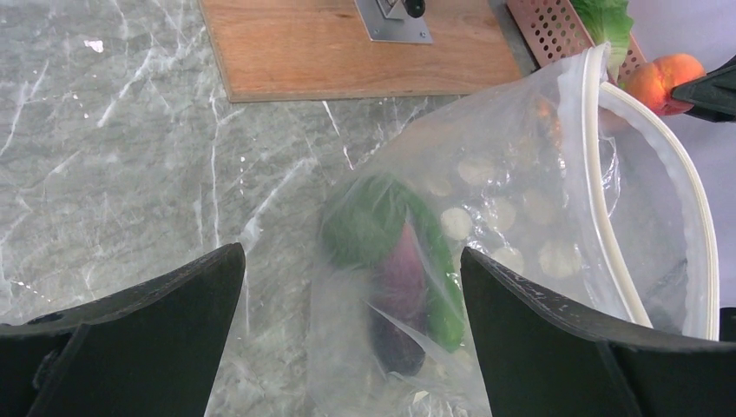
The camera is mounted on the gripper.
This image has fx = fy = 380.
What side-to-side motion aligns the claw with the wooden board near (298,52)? Left 6.4 centimetres.
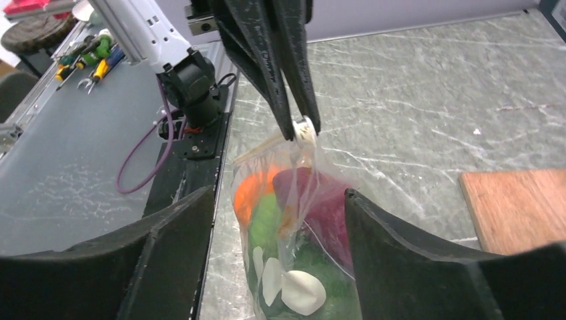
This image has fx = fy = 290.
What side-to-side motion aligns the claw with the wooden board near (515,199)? Right 31.2 centimetres.
